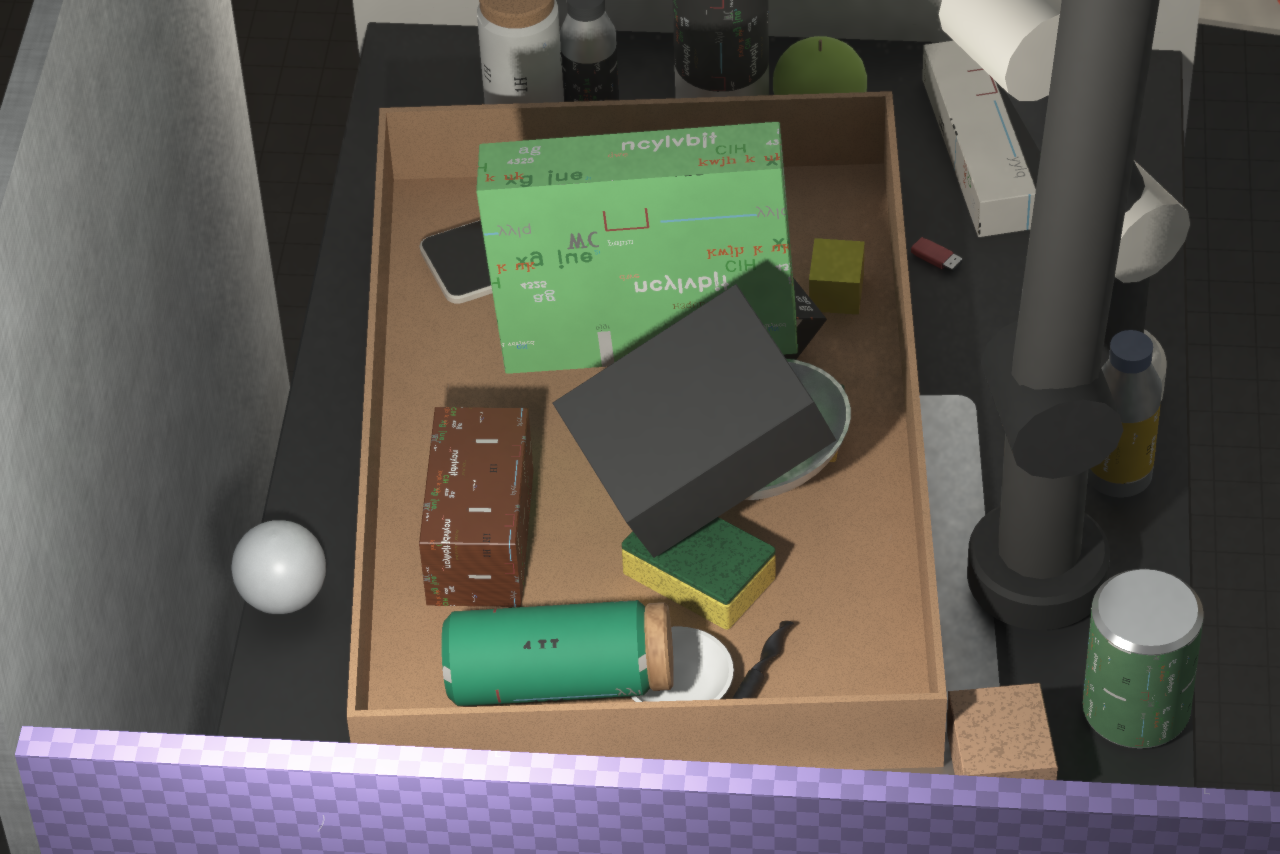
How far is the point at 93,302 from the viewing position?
2.55 m

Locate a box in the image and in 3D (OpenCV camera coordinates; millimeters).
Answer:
(979,140), at (266, -224, 2780)

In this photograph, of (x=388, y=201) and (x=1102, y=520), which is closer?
(x=1102, y=520)

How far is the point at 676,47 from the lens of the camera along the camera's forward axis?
2.82 meters

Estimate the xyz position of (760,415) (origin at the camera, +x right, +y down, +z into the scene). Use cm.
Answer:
(8.2, -0.8, 242.3)

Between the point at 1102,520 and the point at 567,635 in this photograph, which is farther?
the point at 1102,520

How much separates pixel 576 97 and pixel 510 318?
1.057 feet

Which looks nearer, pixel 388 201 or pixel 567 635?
pixel 567 635

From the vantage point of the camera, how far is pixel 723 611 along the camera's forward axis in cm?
248.3

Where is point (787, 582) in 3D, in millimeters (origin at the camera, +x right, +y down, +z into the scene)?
(105, 111, 2527)

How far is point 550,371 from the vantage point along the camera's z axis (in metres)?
2.67

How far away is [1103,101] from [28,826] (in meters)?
0.89

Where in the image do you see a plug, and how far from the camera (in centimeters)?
[936,254], 274.0 centimeters

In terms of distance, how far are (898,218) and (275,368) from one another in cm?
79.4

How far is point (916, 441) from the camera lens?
251.7 cm

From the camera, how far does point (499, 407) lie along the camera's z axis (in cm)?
265.1

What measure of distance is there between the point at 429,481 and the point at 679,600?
196mm

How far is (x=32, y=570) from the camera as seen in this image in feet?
7.90

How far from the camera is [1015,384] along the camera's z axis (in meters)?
2.36
